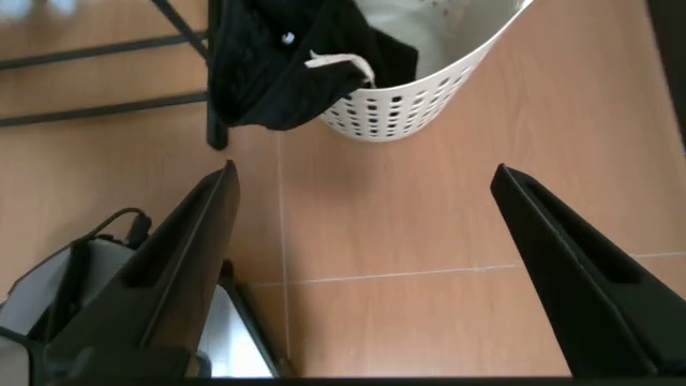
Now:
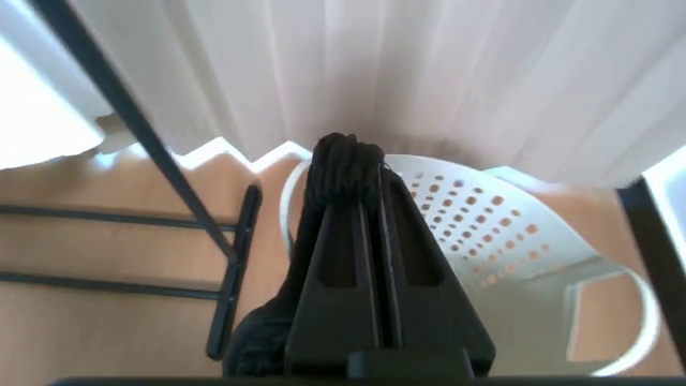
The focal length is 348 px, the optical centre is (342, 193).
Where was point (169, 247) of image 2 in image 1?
[153, 67]
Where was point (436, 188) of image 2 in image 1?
out of view
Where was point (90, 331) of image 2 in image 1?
[109, 150]
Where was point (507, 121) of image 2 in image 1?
out of view
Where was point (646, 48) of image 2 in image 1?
out of view
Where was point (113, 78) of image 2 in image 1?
out of view
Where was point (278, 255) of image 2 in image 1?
hidden
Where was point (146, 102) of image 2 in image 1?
out of view
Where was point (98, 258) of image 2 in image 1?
[93, 92]
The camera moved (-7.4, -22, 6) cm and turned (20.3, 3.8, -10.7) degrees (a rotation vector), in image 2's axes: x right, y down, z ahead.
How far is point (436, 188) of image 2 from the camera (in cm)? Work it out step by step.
Match in image 1: out of view, so can't triangulate
Depth: about 63.4 cm
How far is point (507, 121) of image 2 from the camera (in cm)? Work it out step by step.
Match in image 1: out of view, so can't triangulate
Depth: about 77.9 cm
